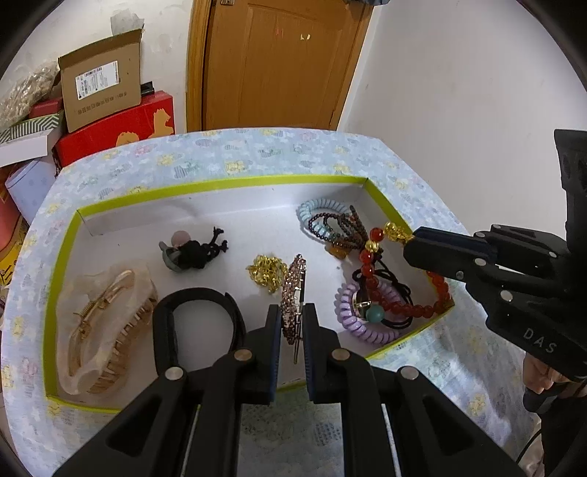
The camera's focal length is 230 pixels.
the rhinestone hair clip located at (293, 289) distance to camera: 0.123 meters.
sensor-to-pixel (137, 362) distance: 0.103 meters.
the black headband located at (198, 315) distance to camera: 0.130 meters.
